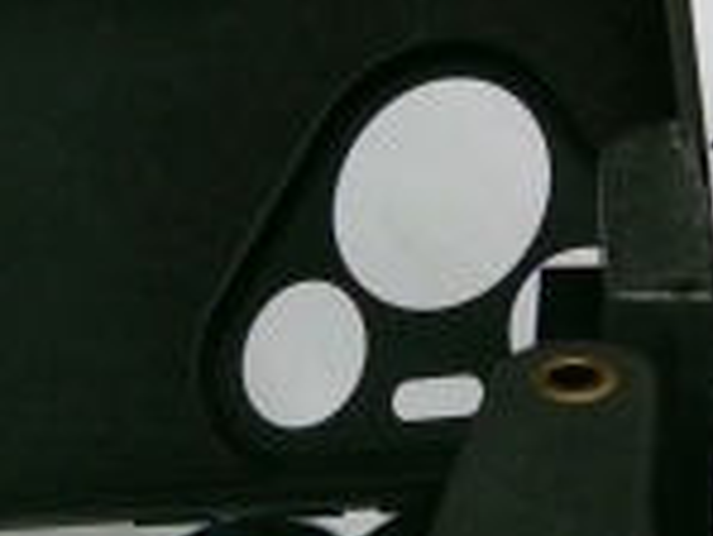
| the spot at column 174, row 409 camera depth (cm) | 11.7 |
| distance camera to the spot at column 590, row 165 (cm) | 9.9 |
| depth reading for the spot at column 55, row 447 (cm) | 12.4 |
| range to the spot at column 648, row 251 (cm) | 7.3 |
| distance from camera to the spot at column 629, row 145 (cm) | 8.6 |
